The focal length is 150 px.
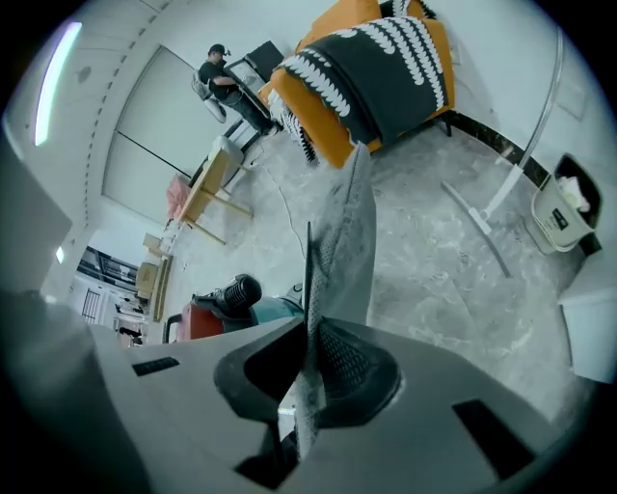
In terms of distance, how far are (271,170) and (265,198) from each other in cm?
37.2

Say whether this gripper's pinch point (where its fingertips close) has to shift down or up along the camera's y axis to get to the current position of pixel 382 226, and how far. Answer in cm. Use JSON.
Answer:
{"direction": "up", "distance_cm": 13.7}

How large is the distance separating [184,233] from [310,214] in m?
3.74

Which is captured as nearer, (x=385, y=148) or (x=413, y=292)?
(x=413, y=292)

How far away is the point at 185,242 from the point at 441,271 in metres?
3.86

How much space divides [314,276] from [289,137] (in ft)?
5.86

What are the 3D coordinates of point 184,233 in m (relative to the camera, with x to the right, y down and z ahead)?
(-3.044, -0.370, 2.922)

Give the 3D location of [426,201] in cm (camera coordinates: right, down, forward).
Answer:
(44.6, -17.9, 45.4)

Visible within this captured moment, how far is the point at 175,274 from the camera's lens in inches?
94.25

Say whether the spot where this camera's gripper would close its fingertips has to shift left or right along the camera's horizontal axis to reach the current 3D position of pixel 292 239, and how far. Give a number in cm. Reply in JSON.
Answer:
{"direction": "left", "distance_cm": 8.2}

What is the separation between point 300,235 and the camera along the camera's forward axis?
0.74 meters

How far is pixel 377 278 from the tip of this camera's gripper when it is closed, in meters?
0.44

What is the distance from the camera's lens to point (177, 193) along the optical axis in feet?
7.10

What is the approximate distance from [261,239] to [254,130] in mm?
2496

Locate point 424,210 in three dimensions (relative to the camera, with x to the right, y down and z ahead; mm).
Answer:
(426, -138, 448)

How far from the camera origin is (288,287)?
2.206 ft

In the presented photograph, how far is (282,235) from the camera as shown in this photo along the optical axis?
0.82 meters

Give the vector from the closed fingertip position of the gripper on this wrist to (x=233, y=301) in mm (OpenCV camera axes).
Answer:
(-124, 40, 123)

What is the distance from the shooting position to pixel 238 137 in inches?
84.14

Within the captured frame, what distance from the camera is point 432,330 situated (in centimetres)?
32.0

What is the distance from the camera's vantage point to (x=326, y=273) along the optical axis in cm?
10.3

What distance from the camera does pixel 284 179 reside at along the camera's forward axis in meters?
1.04

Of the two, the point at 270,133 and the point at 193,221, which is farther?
the point at 270,133

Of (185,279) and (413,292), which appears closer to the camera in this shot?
(413,292)

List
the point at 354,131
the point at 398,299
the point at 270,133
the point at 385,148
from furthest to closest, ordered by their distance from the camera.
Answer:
the point at 270,133 > the point at 385,148 > the point at 398,299 > the point at 354,131

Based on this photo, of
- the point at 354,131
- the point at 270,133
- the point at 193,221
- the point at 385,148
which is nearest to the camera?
the point at 354,131

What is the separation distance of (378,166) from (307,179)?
444mm
